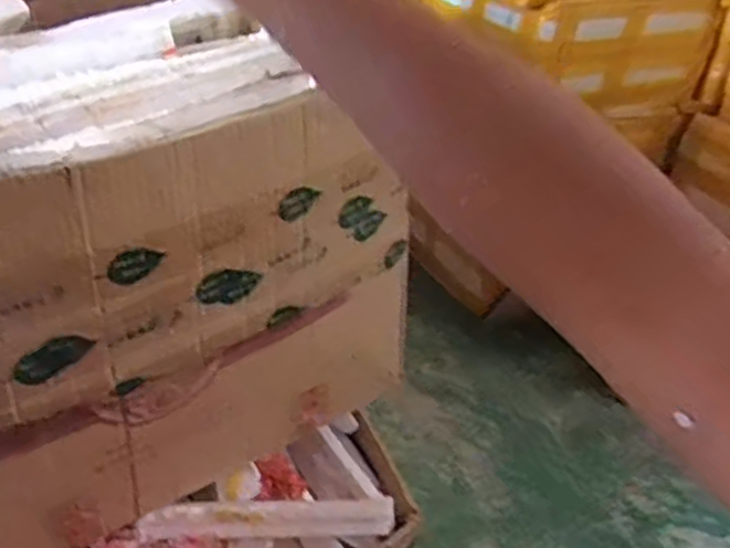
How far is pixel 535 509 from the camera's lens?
54.25 inches

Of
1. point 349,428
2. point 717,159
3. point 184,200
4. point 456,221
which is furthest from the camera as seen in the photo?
point 717,159

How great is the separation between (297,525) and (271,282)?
257 mm

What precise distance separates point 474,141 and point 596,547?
3.754 ft

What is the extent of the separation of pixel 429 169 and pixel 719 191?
142.2 centimetres

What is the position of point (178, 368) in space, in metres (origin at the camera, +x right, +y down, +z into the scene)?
(-0.155, 0.078, 0.630)

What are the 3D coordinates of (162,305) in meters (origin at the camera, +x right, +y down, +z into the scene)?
(-0.156, 0.024, 0.583)

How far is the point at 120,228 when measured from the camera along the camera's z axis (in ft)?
1.729

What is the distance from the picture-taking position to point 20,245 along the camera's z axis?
19.34 inches

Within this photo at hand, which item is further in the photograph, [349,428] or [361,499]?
[349,428]

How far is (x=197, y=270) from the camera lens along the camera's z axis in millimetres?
588

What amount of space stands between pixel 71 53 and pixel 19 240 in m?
0.271

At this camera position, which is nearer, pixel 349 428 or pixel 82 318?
pixel 82 318

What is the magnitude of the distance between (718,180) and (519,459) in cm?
67.6

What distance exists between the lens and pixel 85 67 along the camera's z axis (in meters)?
0.676

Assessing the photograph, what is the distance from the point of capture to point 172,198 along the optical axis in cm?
54.3

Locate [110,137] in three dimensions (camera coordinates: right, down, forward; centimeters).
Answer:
(-20.4, -11.0, 59.6)

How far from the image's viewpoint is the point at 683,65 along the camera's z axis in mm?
1650

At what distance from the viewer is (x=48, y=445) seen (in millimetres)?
590

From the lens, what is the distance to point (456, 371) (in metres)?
1.546

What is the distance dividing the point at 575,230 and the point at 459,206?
55 mm

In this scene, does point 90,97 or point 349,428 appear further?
point 349,428

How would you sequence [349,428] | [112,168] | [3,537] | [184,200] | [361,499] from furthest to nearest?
1. [349,428]
2. [361,499]
3. [3,537]
4. [184,200]
5. [112,168]
